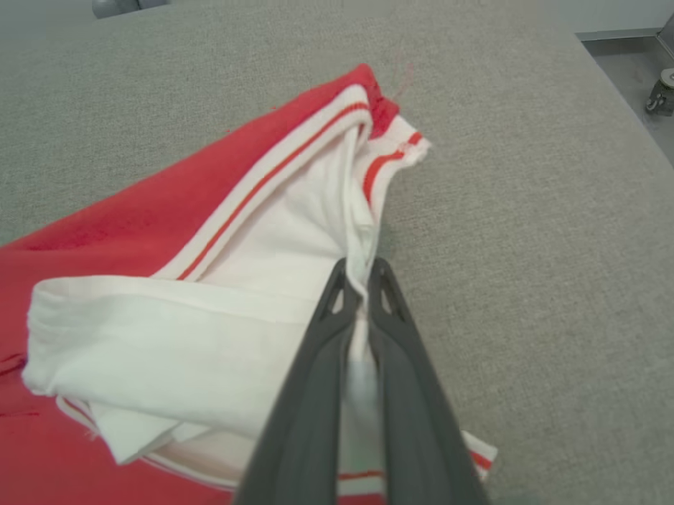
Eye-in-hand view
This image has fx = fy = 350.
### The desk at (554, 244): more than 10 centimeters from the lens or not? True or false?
True

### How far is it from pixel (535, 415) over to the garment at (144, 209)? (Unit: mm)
194 millimeters

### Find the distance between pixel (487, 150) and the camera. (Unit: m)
0.194 meters

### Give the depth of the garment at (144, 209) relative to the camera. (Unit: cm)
16.1 centimeters

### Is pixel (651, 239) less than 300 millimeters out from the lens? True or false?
True

